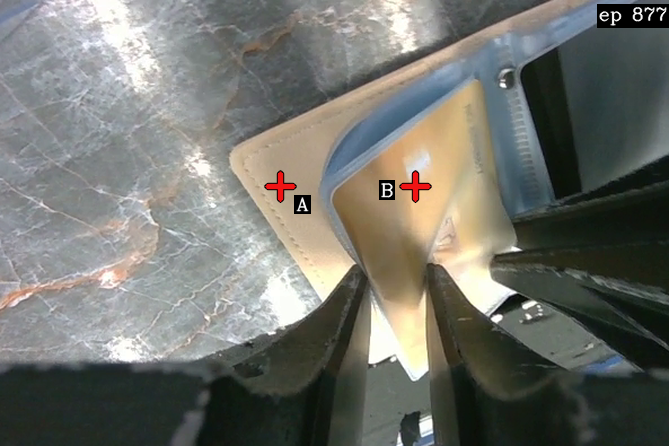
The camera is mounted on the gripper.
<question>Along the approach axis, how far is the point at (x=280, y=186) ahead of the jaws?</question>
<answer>1.7 cm</answer>
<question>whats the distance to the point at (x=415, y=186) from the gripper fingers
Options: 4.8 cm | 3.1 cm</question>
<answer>3.1 cm</answer>
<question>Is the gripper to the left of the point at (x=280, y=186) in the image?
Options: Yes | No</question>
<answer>No</answer>
